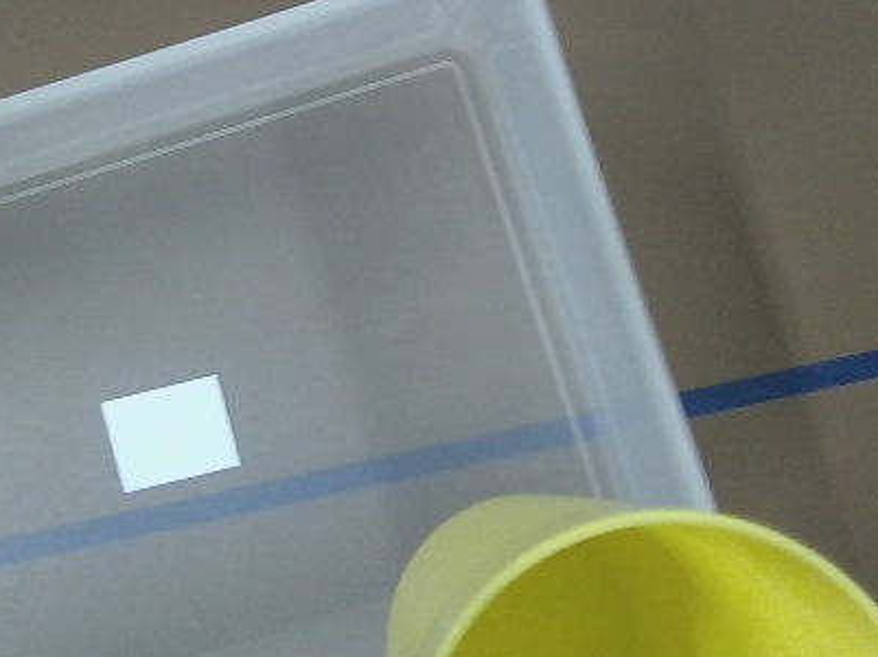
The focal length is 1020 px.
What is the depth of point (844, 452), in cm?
37.0
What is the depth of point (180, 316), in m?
0.379
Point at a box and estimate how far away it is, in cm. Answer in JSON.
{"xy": [73, 399], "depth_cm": 38.1}
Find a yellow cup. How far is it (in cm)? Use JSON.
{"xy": [754, 625], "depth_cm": 21.1}
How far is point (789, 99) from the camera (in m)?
0.372
